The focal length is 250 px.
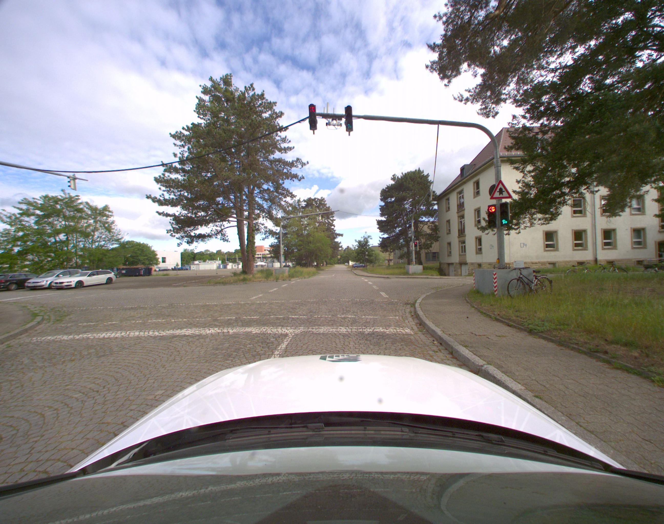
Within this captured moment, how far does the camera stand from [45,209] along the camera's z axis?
2643 cm

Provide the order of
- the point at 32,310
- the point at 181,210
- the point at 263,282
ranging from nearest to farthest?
the point at 32,310, the point at 263,282, the point at 181,210

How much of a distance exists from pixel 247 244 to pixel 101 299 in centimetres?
1366

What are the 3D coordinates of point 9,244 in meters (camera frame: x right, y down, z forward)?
(-33.56, -1.64, 25.51)

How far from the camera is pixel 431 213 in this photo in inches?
1459

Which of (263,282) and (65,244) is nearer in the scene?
(263,282)

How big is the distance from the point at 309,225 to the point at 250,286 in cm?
3942

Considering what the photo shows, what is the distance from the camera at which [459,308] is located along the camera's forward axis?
294 inches

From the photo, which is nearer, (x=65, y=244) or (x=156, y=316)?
(x=156, y=316)

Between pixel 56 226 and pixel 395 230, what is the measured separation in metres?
42.5

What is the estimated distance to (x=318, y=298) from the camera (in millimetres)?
10417

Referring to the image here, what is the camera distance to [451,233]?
125 ft

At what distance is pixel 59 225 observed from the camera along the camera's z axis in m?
27.9

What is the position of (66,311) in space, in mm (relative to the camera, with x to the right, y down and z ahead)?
(-10943, 2049, 10056)

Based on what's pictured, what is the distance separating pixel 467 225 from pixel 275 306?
31.8m

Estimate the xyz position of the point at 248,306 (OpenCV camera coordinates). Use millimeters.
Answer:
(-3330, 1710, 9358)

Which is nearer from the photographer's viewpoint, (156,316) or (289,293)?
(156,316)

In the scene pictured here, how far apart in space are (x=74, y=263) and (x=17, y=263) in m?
6.82

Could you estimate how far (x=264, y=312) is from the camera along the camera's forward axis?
793 cm

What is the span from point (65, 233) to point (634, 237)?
60.5 metres

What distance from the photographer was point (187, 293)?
1453cm

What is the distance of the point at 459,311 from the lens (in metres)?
7.01

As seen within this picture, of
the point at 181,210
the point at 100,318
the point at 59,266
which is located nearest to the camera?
the point at 100,318
